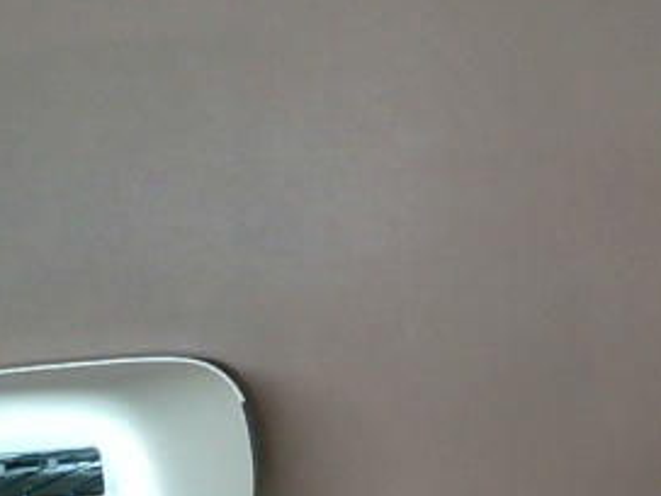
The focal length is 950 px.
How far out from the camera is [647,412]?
1.960 ft

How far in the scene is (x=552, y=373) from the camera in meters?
0.61

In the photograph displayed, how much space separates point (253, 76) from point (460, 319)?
0.697 ft

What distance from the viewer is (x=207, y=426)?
59.7 centimetres

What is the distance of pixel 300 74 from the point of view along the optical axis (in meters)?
0.65

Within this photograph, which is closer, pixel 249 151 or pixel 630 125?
pixel 630 125

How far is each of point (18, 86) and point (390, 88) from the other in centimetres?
25.2

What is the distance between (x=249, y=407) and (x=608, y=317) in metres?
0.25

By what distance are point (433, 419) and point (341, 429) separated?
0.208 ft

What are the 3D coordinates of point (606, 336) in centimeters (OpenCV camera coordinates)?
(18.2, 5.8, 60.4)

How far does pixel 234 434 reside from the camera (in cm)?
62.5

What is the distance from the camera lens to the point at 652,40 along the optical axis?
23.73 inches

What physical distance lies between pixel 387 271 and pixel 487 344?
83 mm

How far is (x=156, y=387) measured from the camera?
1.942 feet

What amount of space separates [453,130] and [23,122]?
0.957 ft

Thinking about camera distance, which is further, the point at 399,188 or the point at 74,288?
the point at 74,288

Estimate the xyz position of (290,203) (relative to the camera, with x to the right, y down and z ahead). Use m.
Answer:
(-0.025, -0.029, 0.652)

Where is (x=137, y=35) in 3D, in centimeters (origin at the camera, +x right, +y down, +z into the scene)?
(-12.5, -14.0, 67.6)

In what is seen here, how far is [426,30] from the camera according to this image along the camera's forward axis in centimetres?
63.5

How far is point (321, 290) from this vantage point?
25.45 inches

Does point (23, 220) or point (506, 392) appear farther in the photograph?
point (23, 220)
